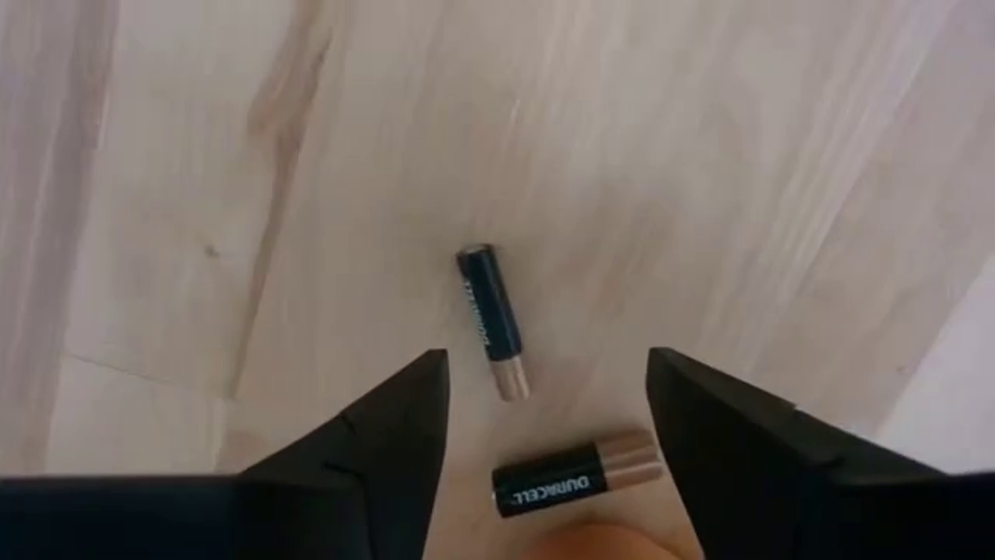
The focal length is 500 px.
Must the end effector translate rightward to align with the small dark battery at (474, 259)? Format: JSON
Answer:
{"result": false}
How far away from the viewer does the small dark battery at (474, 259) sit? Use cm. Roughly is fine. Format: JSON
Answer:
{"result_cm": 13}
